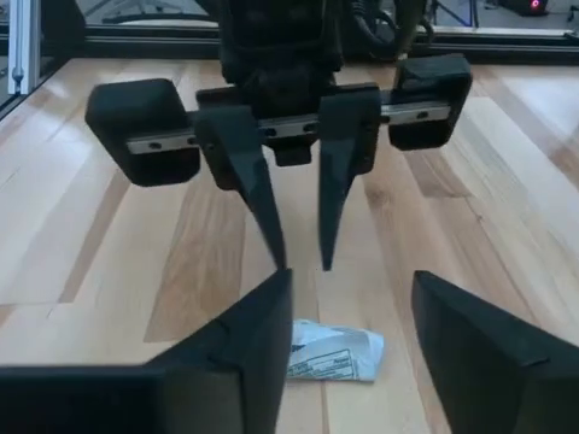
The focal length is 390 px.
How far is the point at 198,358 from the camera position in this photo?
0.061 meters

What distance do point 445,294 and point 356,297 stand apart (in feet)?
0.448

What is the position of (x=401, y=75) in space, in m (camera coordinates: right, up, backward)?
(0.057, 0.072, -0.197)

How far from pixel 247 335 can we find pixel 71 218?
0.822ft

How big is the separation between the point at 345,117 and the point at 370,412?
0.135 m

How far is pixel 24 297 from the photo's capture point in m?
0.225

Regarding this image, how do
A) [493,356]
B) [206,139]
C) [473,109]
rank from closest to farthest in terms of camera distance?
[493,356]
[206,139]
[473,109]

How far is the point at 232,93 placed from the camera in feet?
0.665

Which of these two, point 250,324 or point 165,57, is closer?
point 250,324

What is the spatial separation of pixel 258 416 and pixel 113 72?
494 mm

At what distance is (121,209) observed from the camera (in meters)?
0.283

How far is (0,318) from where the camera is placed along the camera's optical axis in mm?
214

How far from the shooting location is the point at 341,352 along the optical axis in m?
0.191

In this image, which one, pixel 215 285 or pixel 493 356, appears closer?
pixel 493 356

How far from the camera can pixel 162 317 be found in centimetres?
21.2

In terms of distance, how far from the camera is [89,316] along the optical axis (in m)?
0.214

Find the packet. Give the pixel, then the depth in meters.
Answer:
(331, 353), 0.191 meters

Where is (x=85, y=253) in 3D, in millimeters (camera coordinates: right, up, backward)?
(-125, -23, -250)
